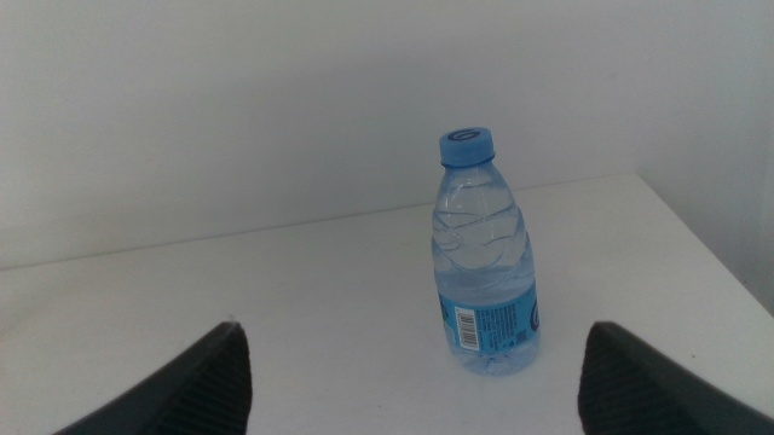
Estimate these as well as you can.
> What's the bottle at column 481, row 248's width?
(1) 6.0 centimetres
(2) 3.0 centimetres
1
> What's the overall length of the bottle at column 481, row 248?
(1) 26.2 centimetres
(2) 42.3 centimetres
(3) 16.2 centimetres
(4) 10.0 centimetres
3
